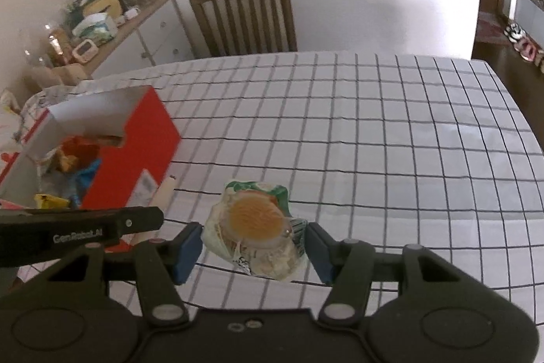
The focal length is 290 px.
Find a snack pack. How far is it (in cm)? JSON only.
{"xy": [251, 228], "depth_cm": 13.0}
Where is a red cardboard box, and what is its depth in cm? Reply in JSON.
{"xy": [131, 171], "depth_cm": 32.3}
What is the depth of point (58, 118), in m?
0.452
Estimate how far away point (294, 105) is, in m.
0.424
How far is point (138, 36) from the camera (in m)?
0.877
